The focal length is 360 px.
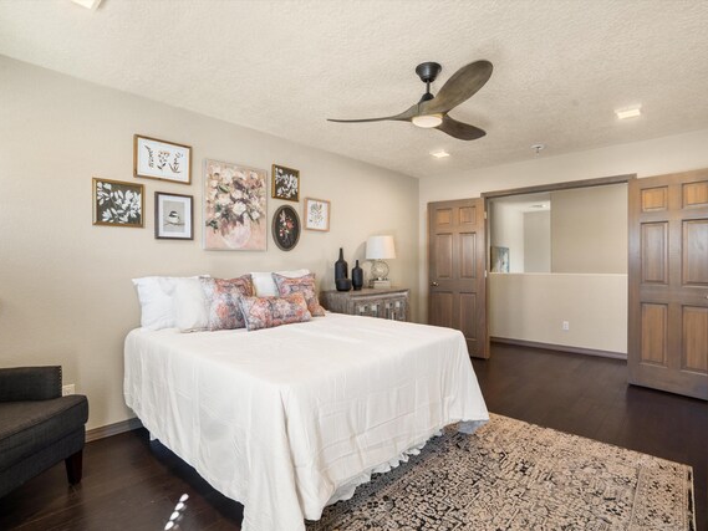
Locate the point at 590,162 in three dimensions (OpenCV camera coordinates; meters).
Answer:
(2.73, -1.19, 4.08)

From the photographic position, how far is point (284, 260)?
3876mm

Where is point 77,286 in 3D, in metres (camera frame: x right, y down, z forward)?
(-1.92, 0.15, 2.63)

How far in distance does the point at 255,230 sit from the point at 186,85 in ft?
4.39

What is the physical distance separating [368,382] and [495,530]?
0.88 meters

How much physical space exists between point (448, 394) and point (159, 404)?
5.92ft

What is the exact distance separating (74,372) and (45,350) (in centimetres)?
24

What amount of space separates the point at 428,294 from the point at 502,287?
127 centimetres

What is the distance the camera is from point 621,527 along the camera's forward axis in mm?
1635

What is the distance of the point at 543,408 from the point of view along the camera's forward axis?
3053 mm

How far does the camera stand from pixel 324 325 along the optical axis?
9.29ft

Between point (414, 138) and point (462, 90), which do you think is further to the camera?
point (414, 138)

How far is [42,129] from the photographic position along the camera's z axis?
2.51 meters

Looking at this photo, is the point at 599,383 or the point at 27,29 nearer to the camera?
the point at 27,29

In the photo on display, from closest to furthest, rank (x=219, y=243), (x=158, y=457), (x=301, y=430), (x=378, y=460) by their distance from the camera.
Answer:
(x=301, y=430)
(x=378, y=460)
(x=158, y=457)
(x=219, y=243)

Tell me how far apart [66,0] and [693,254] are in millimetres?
4936

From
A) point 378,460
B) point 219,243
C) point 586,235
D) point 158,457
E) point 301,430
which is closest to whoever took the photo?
point 301,430

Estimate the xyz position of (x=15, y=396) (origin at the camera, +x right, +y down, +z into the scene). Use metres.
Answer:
(-1.85, 0.72, 2.09)

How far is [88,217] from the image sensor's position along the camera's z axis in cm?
268

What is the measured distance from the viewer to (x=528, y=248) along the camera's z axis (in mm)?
7858

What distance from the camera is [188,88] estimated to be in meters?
2.78

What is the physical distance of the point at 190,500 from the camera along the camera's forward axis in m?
1.95

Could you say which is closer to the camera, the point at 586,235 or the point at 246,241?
the point at 246,241
